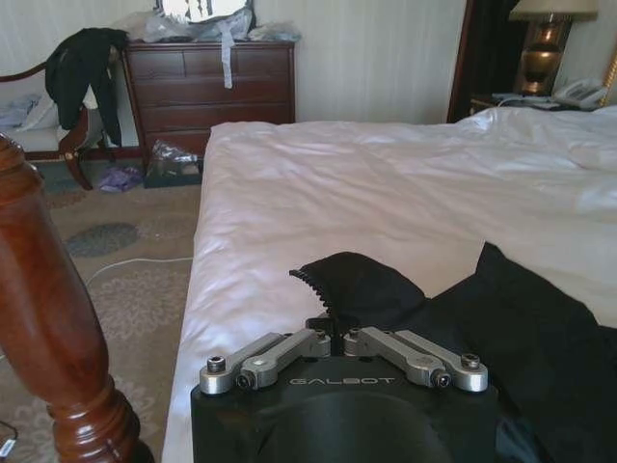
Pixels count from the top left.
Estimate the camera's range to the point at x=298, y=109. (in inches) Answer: About 133.2 inches
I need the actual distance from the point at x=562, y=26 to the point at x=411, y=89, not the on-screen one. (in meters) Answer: About 1.456 meters
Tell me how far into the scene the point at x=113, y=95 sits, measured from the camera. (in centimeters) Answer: About 232.5 centimeters
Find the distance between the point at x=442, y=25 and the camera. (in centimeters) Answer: About 330.6 centimeters
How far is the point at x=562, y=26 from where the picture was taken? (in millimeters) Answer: About 2157 millimeters
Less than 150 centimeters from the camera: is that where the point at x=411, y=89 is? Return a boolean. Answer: False
